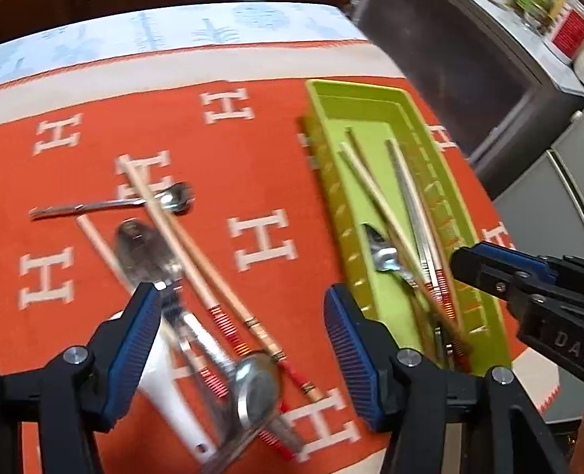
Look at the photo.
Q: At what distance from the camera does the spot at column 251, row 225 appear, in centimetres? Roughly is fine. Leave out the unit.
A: 27
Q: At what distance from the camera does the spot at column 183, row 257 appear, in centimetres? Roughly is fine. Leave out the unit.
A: 24
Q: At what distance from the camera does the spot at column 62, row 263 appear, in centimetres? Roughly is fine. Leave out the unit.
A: 22
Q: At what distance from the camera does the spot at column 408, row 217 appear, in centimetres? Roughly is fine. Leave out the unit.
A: 31
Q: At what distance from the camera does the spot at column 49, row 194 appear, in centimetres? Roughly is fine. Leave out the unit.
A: 23
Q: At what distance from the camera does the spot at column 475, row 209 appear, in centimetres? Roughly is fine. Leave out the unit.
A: 35
